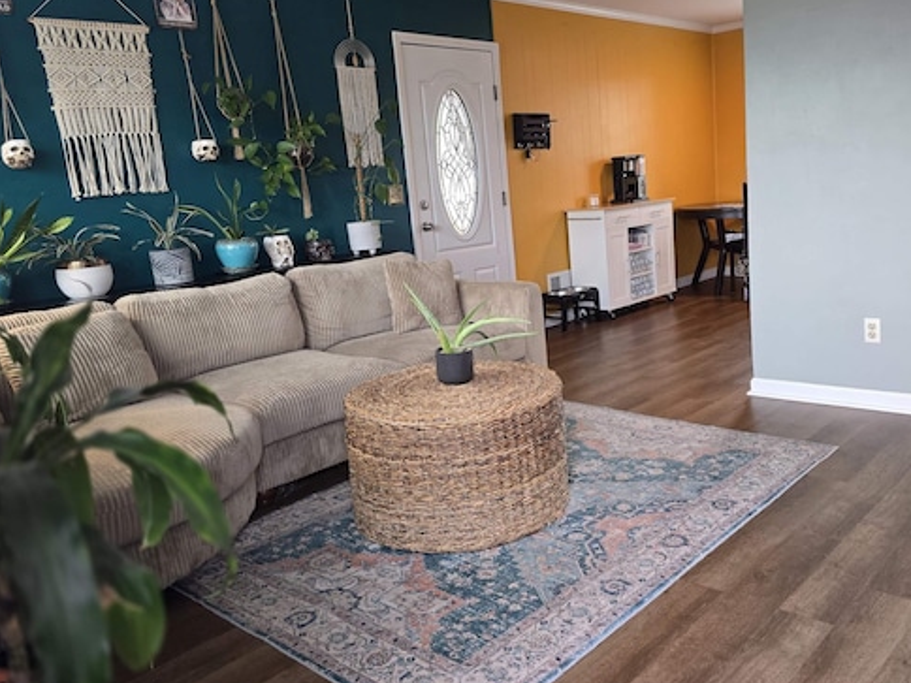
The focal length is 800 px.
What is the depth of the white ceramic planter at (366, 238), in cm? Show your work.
Edge pixels: (364, 220), (364, 255)
Real size ≈ 19.5 cm
Size in the image = 255 - 220 = 35 px
Depth = focal length × real size / size in the image = 800 × 19.5 / 35 = 445.7 cm
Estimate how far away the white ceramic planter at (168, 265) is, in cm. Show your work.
Edge pixels: (150, 268), (193, 268)
Real size ≈ 19.7 cm
Size in the image = 193 - 150 = 43 px
Depth = focal length × real size / size in the image = 800 × 19.7 / 43 = 366.5 cm
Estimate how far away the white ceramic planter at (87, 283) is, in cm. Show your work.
Edge pixels: (56, 284), (114, 278)
Real size ≈ 24.2 cm
Size in the image = √((114 - 56)² + (284 - 278)²) = 58 px
Depth = focal length × real size / size in the image = 800 × 24.2 / 58 = 333.8 cm
